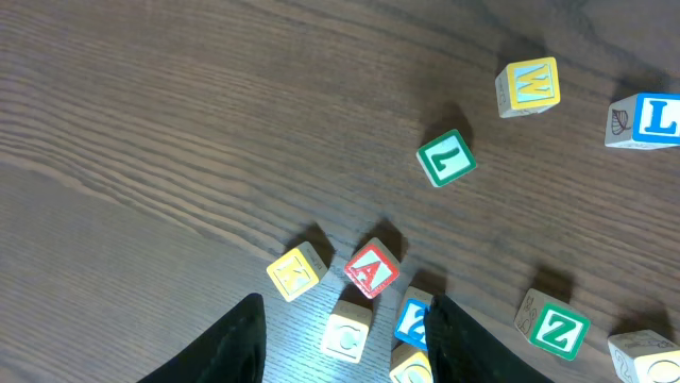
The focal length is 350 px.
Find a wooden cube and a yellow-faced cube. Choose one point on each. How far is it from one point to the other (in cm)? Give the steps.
Wooden cube: at (345, 334), depth: about 24.5 cm
Yellow-faced cube: at (295, 271), depth: about 25.0 cm
Difference across the image: about 5.6 cm
Depth difference = 25.0 - 24.5 = 0.5 cm
Total distance = sqrt(difference across the image^2 + depth difference^2) = sqrt(5.6^2 + 0.5^2) = 5.6 cm
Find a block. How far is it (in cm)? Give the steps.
Position in the image: (527, 81)
Opposite edges: (523, 62), (531, 112)
Apparent size = sqrt((531 - 523)^2 + (112 - 62)^2) = 51 px
Real size: about 3.3 cm
Depth = focal length * real size / apparent size = 350 * 3.3 / 51 = 22.6 cm
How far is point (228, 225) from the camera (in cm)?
29.1
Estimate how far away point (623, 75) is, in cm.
23.8
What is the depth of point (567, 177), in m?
0.246
